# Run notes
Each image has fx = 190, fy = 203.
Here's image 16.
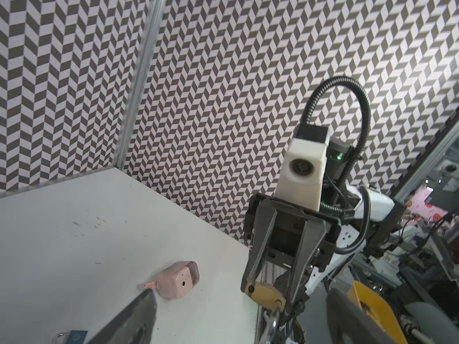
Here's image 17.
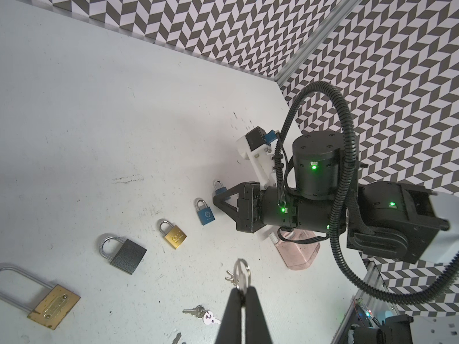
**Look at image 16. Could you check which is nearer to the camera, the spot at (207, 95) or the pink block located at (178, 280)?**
the pink block located at (178, 280)

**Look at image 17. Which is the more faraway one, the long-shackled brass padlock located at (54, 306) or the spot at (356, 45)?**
the spot at (356, 45)

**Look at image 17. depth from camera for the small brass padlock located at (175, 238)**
278 millimetres

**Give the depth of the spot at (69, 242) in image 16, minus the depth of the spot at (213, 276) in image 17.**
164 millimetres

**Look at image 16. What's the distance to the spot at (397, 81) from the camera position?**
595 millimetres

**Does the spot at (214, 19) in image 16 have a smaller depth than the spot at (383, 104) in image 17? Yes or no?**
no

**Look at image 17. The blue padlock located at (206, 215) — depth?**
323 millimetres

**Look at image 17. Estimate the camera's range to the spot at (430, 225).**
173 millimetres

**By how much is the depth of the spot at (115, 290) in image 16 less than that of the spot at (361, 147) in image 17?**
214 millimetres

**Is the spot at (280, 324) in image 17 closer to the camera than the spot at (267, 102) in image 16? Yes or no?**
yes

